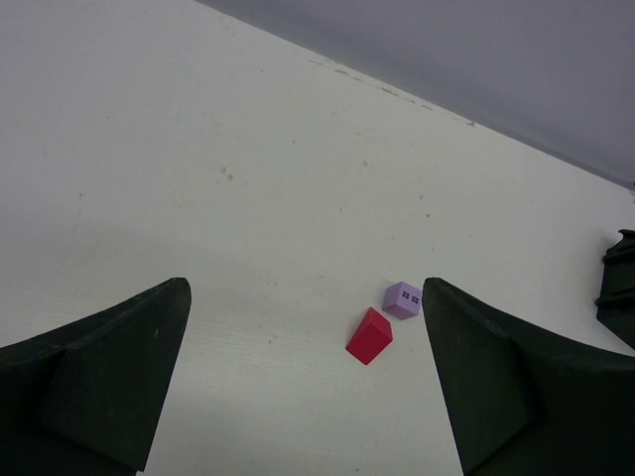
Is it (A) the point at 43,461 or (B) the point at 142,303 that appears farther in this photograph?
(B) the point at 142,303

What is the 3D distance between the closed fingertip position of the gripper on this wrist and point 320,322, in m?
0.26

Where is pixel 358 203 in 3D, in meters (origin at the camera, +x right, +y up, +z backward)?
(0.043, 0.046, -0.483)

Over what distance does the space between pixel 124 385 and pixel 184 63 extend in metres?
0.45

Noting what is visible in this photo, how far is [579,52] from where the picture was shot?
0.57 m

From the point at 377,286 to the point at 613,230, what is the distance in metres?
0.52

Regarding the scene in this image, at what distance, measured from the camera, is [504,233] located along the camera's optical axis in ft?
1.86

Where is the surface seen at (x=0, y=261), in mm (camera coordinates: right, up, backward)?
(-264, -17, -313)

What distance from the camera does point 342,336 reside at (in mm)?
407

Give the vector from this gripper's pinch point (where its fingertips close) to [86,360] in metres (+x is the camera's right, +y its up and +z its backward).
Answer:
(-0.046, -0.003, 0.061)

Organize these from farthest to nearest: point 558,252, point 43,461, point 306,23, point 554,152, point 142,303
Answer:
point 554,152, point 558,252, point 306,23, point 142,303, point 43,461

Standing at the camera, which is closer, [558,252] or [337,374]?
[337,374]

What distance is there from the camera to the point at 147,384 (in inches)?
4.53

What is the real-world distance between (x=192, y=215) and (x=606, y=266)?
0.65 meters

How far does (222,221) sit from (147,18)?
0.28m

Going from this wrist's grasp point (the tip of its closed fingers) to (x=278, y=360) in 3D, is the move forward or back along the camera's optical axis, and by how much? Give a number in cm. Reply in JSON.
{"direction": "forward", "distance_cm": 22.3}

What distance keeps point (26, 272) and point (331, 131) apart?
0.36 metres

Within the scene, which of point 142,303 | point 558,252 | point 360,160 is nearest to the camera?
point 142,303

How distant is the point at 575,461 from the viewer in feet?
0.21

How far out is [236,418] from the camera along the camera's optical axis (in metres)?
0.34

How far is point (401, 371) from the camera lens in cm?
41.8

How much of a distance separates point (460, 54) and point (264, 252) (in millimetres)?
438

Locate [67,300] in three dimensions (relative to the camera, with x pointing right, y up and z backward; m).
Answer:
(-0.215, -0.050, -0.321)

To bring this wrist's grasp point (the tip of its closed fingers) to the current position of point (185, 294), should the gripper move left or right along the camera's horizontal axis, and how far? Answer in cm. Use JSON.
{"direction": "left", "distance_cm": 4.5}

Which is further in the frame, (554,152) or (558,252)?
(554,152)

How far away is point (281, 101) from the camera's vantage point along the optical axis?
19.57 inches

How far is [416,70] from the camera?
608mm
